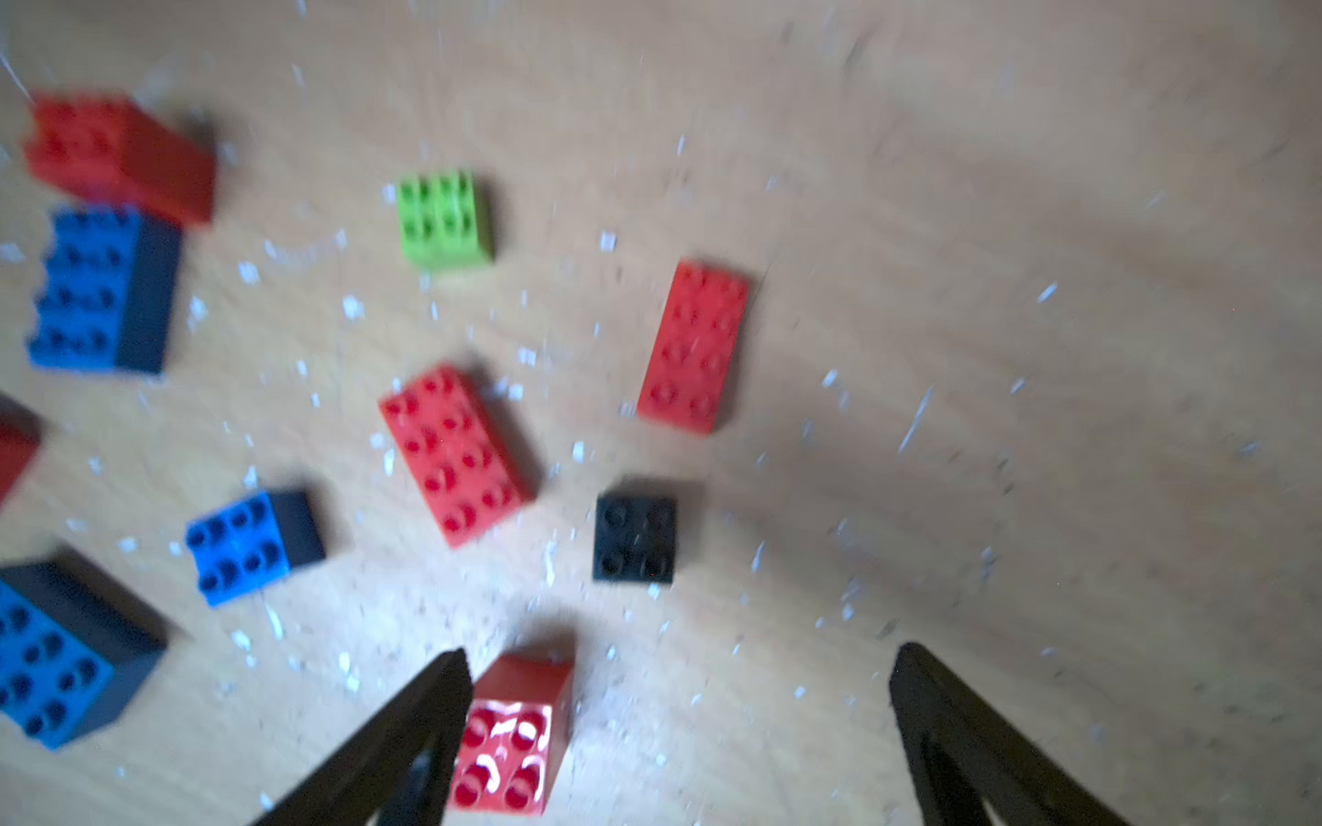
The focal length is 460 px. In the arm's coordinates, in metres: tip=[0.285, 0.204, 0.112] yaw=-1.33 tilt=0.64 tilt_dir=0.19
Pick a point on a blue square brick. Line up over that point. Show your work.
Blue square brick: pixel (255, 540)
Spot straight below the gripper: (663, 584)
Offset right in the image ≈ -0.152 m
Offset up in the image ≈ 0.017 m
Image right, in the arm's axes = (cos(yaw), sin(yaw)) = (cos(-1.33), sin(-1.33)) = (0.238, -0.971)
Image up, in the arm's axes = (-sin(yaw), cos(yaw)) = (0.971, 0.238)
Move = offset right × image right + offset up × image up = -0.152 × (0.238, -0.971) + 0.017 × (0.971, 0.238) = (-0.020, 0.152) m
New position = tip + move = (0.285, 0.204) + (-0.020, 0.152) = (0.265, 0.356) m
Distance to move = √((-0.020)² + 0.152²) = 0.153 m
Lined up already (within 0.02 m)? 0.153 ≥ 0.02, so no
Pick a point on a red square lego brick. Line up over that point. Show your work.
Red square lego brick: pixel (456, 457)
Spot straight below the gripper: (663, 584)
Offset right in the image ≈ -0.080 m
Offset up in the image ≈ 0.046 m
Image right, in the arm's axes = (cos(yaw), sin(yaw)) = (cos(-1.33), sin(-1.33)) = (0.238, -0.971)
Image up, in the arm's axes = (-sin(yaw), cos(yaw)) = (0.971, 0.238)
Move = offset right × image right + offset up × image up = -0.080 × (0.238, -0.971) + 0.046 × (0.971, 0.238) = (0.026, 0.089) m
New position = tip + move = (0.285, 0.204) + (0.026, 0.089) = (0.311, 0.293) m
Distance to move = √(0.026² + 0.089²) = 0.093 m
Lined up already (within 0.02 m)? 0.093 ≥ 0.02, so no
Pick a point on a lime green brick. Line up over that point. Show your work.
Lime green brick: pixel (443, 204)
Spot straight below the gripper: (663, 584)
Offset right in the image ≈ -0.093 m
Offset up in the image ≈ 0.143 m
Image right, in the arm's axes = (cos(yaw), sin(yaw)) = (cos(-1.33), sin(-1.33)) = (0.238, -0.971)
Image up, in the arm's axes = (-sin(yaw), cos(yaw)) = (0.971, 0.238)
Move = offset right × image right + offset up × image up = -0.093 × (0.238, -0.971) + 0.143 × (0.971, 0.238) = (0.117, 0.124) m
New position = tip + move = (0.285, 0.204) + (0.117, 0.124) = (0.402, 0.328) m
Distance to move = √(0.117² + 0.124²) = 0.170 m
Lined up already (within 0.02 m)? 0.170 ≥ 0.02, so no
